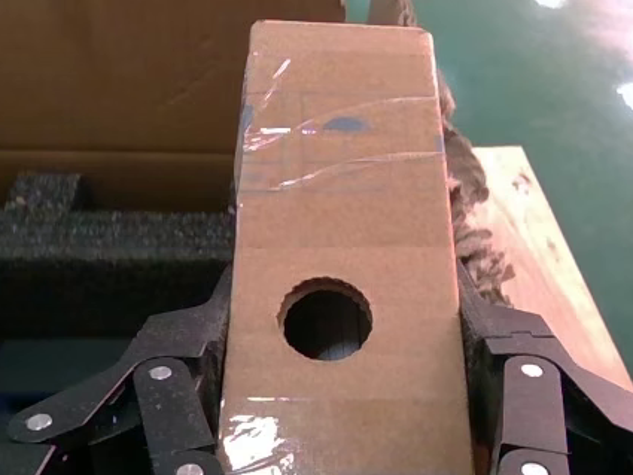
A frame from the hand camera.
> Quick one: the surface at (428, 355) or the surface at (64, 112), which is farther out from the camera?
The surface at (64, 112).
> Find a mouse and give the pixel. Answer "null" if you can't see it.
null
> Hey, which is nearer the camera, the box @ (337, 288) or the surface at (486, 125)? Answer "null" if you can't see it.
The box @ (337, 288).
